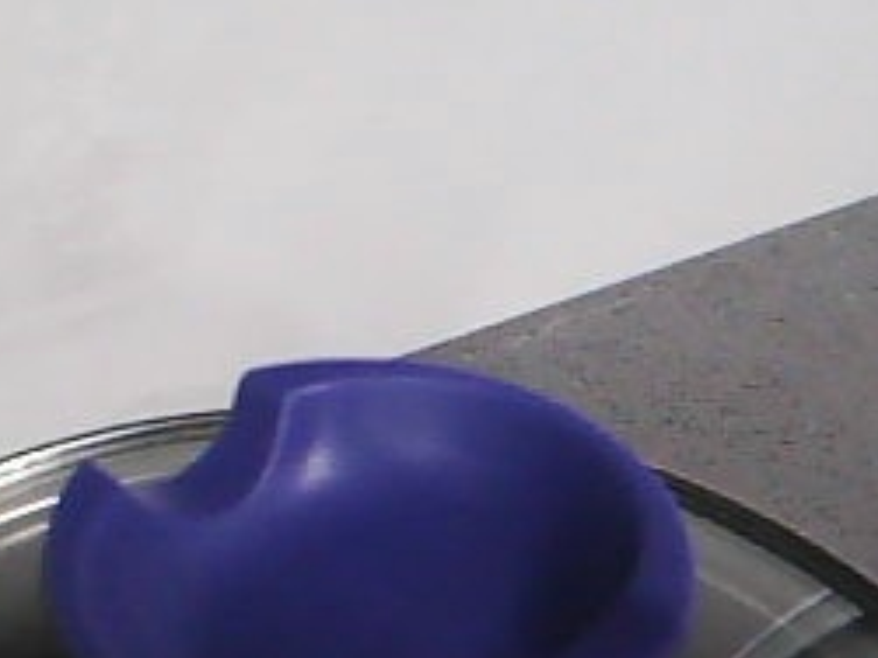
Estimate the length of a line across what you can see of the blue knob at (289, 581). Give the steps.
True span ≈ 6.1 cm
Edge pixels: (43, 581), (697, 581)
Apparent span = 697 - 43 = 654 px
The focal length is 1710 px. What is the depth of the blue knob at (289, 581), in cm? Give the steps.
Distance from the camera = focal length × true span / apparent span = 1710 × 6.1 / 654 = 15.9 cm
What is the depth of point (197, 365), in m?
0.51
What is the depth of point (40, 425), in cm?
49.0
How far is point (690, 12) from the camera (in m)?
0.56
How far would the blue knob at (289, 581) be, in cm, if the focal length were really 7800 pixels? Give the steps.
Distance from the camera = focal length × true span / apparent span = 7800 × 6.1 / 654 = 72.8 cm
